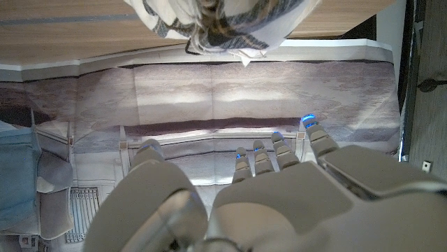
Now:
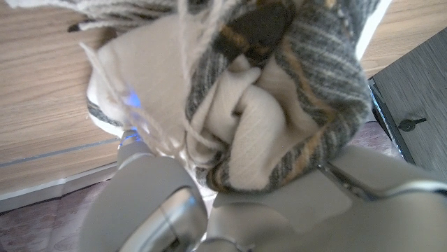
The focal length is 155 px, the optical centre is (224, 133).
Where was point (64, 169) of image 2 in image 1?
[77, 46]
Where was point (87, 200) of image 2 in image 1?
[102, 82]
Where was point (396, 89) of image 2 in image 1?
[442, 40]
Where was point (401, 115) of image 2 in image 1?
[429, 74]
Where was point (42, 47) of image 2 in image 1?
out of view
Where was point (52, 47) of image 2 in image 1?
out of view
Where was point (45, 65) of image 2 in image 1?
out of view
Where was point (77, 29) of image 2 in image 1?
out of view
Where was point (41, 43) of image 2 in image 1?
out of view
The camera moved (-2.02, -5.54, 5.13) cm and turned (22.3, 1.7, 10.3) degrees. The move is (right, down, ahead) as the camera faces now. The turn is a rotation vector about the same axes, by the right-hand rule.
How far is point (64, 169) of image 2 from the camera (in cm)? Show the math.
Same point in image 1: (77, 46)
Lens distortion: small, but non-square pixels can throw off triangulation
Estimated depth ≈ 41.5 cm
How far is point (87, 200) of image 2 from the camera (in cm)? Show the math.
Same point in image 1: (102, 82)
Lens distortion: small, but non-square pixels can throw off triangulation
Estimated depth ≈ 43.5 cm
